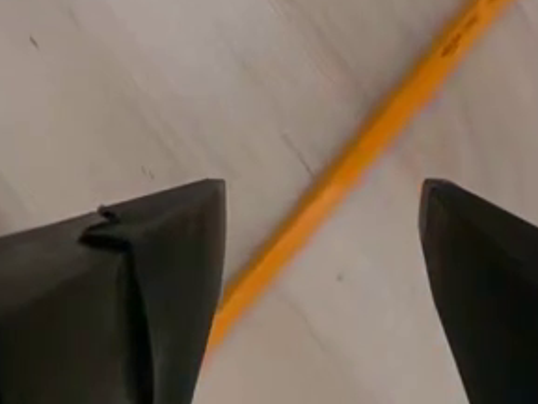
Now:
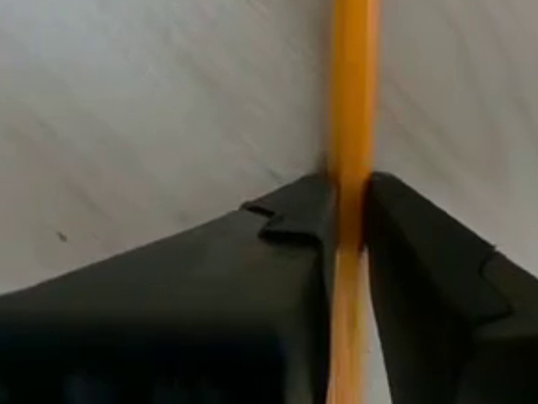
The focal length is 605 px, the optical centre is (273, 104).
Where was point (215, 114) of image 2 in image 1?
[257, 102]
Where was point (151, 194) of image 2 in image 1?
[209, 151]
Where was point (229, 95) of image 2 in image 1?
[268, 90]
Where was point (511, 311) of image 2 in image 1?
on the gripper
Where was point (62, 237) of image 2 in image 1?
[147, 173]
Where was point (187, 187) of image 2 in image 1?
[233, 149]
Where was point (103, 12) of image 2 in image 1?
[191, 26]
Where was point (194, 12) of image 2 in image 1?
[250, 32]
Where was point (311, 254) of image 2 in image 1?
on the gripper
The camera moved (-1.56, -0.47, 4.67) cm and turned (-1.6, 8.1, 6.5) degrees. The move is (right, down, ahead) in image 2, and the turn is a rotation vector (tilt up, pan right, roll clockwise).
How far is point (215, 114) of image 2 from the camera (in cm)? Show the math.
Same point in image 1: (257, 102)
Lens distortion: small
Without the rotation = (257, 102) rotated by (1.6, -8.1, -6.5) degrees = (170, 92)
Disparity in x = 170 - 215 = -45 px
Pixels from centre = 170 - 273 = -103 px
Depth = (focal length × move right - pixels from centre × move ahead) / disparity = (605 × (-1.56) - (-103) × 4.67) / (-45) = (-943.8 - (-481.01)) / (-45) = -462.79 / (-45) = 10.3 cm
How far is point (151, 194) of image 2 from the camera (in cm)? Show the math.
Same point in image 1: (209, 151)
Lens distortion: small
Without the rotation = (209, 151) rotated by (1.6, -8.1, -6.5) degrees = (126, 147)
Disparity in y = 147 - 194 = -47 px
Pixels from centre = 147 - 104 = 43 px
Depth = (focal length × move down - pixels from centre × move ahead) / disparity = (605 × (-0.47) - 43 × 4.67) / (-47) = (-284.35 - 200.81) / (-47) = -485.16 / (-47) = 10.3 cm
